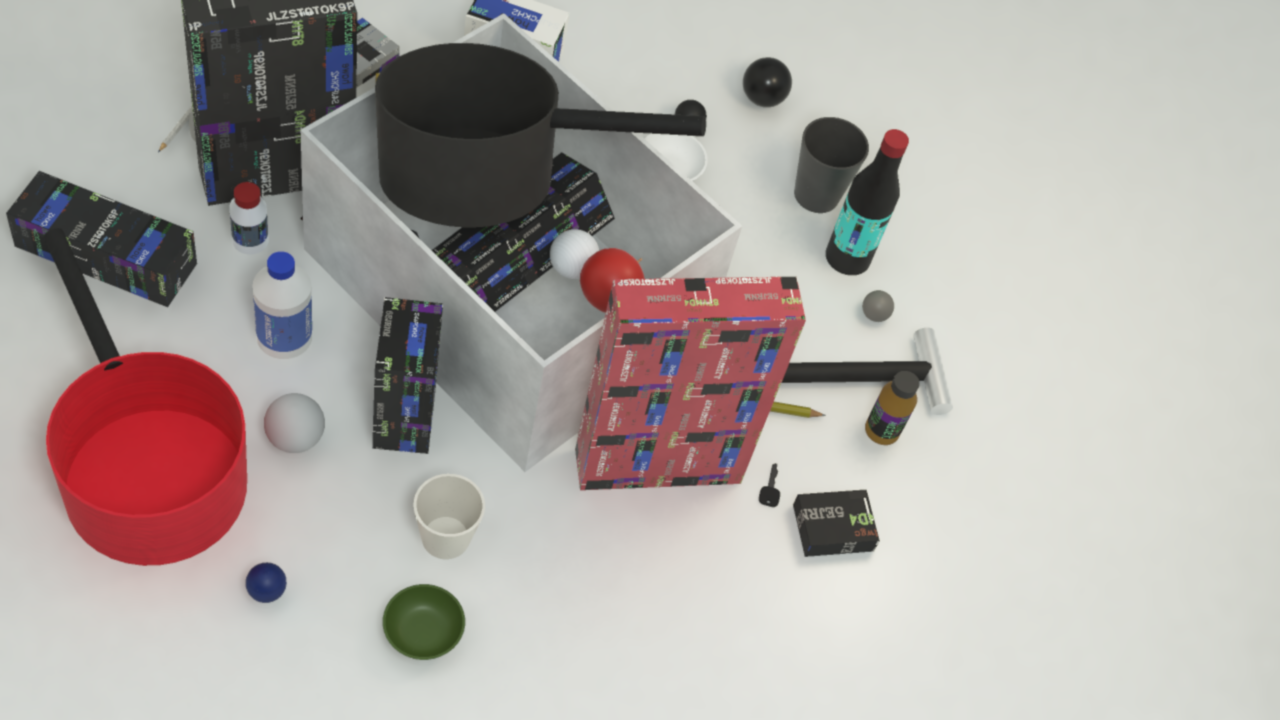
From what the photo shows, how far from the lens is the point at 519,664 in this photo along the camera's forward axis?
182.1 cm

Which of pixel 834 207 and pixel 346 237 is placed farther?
pixel 834 207

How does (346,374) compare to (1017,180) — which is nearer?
(346,374)

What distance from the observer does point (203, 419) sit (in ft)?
6.30

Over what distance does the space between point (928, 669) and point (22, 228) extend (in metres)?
1.14

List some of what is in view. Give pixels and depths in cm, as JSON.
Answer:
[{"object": "box", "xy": [836, 523], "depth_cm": 194.1}, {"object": "ball", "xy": [294, 423], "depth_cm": 187.0}]

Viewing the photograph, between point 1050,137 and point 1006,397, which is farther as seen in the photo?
point 1050,137

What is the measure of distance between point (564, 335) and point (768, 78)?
1.555 feet

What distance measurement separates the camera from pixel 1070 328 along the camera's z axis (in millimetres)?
2180

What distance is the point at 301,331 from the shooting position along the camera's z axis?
195.5cm

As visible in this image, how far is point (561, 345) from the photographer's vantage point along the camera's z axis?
204.9cm

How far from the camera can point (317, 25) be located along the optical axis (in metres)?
1.89

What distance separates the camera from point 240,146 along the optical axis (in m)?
2.02

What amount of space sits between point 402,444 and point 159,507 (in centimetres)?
27.1

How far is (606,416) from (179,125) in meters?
0.72

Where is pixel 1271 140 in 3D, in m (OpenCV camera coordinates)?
(0.890, -0.309, 2.418)

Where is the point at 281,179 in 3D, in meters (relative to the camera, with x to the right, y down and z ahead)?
(-0.437, -0.220, 2.091)

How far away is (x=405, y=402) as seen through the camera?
1.85 m
